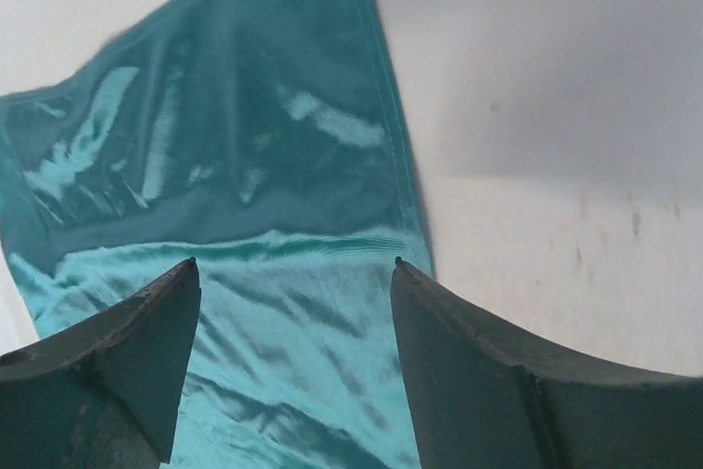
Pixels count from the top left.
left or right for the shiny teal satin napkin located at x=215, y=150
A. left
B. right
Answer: A
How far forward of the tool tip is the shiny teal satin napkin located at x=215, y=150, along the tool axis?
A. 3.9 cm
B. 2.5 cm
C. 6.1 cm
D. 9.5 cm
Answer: D
